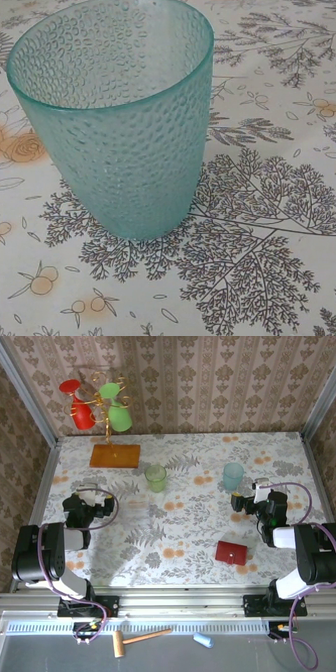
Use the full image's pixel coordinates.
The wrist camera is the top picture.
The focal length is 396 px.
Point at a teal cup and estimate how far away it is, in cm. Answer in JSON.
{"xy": [119, 118], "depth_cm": 12.1}
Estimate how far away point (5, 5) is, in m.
0.403
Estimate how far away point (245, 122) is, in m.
0.249
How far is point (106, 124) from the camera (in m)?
0.123
